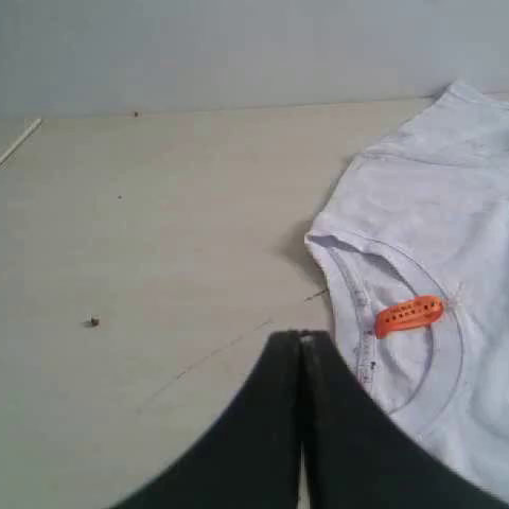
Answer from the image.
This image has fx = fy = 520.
What depth does the camera see the collar at? Use centimeters. Number only. -> 37.4
For my lab report, what is the width of the orange neck tag? Use centimeters. Number only. -> 1.9
How far apart are the orange neck tag at (410, 315) and the collar at (354, 306) in real space, point to point? Use centimeters. Number only. -> 4.2
How far is the orange neck tag from me, looking through this camera? Use centimeters. Number only. -> 35.1
Measure longest side of the orange neck tag. Use centimeters. Number only. -> 5.2
